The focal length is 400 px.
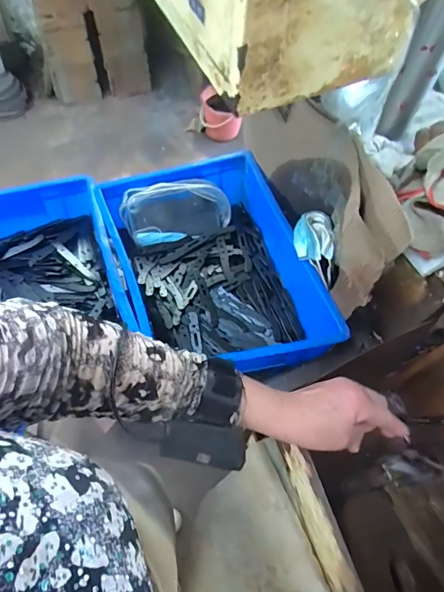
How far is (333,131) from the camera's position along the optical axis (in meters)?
0.538

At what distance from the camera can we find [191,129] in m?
1.987

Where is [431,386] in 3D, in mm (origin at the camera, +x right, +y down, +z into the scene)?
(284, 124, 542)

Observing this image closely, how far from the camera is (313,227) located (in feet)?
2.151

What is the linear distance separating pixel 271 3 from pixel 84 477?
38.0 cm

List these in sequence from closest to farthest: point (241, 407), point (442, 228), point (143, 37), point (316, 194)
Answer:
1. point (241, 407)
2. point (442, 228)
3. point (316, 194)
4. point (143, 37)

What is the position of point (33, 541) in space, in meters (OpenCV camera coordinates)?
(-0.083, 0.108, 0.163)

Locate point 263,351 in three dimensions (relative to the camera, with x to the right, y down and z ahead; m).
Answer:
(0.060, 0.081, 0.572)

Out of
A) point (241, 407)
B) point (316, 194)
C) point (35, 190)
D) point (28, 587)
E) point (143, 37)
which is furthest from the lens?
point (143, 37)

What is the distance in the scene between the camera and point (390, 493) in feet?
1.753

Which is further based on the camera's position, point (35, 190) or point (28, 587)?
point (35, 190)

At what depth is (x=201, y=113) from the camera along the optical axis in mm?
2004

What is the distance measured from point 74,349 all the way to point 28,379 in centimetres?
4.0

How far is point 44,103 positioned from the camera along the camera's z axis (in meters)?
2.169

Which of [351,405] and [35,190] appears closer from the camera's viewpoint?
[351,405]

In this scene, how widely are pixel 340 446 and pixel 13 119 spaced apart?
2.205 metres

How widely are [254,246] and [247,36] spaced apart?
459 millimetres

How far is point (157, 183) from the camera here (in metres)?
0.745

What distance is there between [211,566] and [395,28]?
691 mm

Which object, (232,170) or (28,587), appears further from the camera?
(232,170)

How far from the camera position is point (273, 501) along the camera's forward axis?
0.498m

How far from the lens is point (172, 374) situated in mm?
327

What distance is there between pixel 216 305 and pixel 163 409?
1.290 ft
